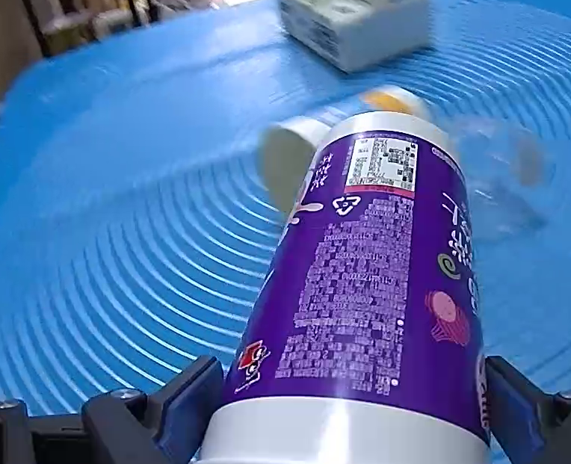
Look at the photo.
> How far is the spot at pixel (229, 438) to the spot at pixel (4, 116) (millimetres)? No need to be exact.
562
> Looking at this photo, what's the depth of the spot at pixel (4, 116) (millimetres)? No need to be exact.
552
> Give an estimate of the distance between the spot at pixel (263, 82) and the spot at pixel (65, 276). Measure in millimetres. No need to be exact.
233
> How do the spot at pixel (359, 205) and the spot at pixel (65, 276) compare, which is closer to the camera?
spot at pixel (359, 205)
> How far is the spot at pixel (487, 66) located from the spot at pixel (357, 304) (millimetres)? No need to be exact.
358
> How far does the camera sit from the spot at pixel (487, 66) (millimetres)? No need to be exact.
415
